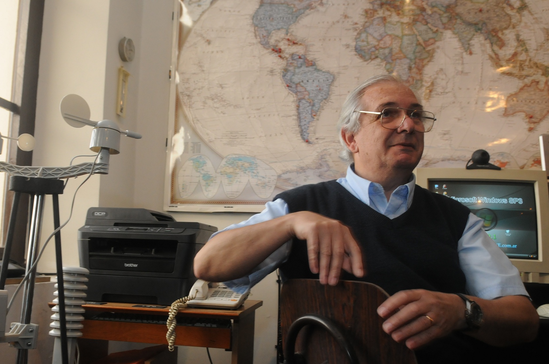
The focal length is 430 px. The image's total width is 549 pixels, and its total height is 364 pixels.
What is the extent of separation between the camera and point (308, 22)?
97.4 inches

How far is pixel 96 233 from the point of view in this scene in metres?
1.62

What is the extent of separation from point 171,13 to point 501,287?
2293 mm

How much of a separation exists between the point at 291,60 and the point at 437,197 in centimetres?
137

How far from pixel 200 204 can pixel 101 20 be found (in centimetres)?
110

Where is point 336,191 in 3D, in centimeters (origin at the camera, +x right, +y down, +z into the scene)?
(18, 3, 123)

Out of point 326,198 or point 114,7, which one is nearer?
point 326,198

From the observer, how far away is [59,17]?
7.31ft

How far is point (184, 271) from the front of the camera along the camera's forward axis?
5.15 ft

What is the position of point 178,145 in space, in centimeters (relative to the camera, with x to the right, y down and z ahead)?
(-56, -21, 246)

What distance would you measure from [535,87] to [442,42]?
20.1 inches

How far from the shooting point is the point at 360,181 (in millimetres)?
1259

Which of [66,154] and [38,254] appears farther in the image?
[66,154]

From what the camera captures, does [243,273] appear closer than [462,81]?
Yes

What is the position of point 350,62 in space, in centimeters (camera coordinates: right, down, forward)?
(41, -66, 241)

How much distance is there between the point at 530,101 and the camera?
7.47ft

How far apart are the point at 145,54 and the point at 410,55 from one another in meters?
1.52

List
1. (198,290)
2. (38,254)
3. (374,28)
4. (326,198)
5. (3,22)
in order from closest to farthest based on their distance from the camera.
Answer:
(38,254), (326,198), (198,290), (3,22), (374,28)

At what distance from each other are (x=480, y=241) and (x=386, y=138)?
397 mm

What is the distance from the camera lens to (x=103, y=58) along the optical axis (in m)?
2.15

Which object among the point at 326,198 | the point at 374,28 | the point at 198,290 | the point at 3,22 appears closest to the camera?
the point at 326,198

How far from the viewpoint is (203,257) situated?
101 centimetres

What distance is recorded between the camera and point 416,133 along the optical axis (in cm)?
132
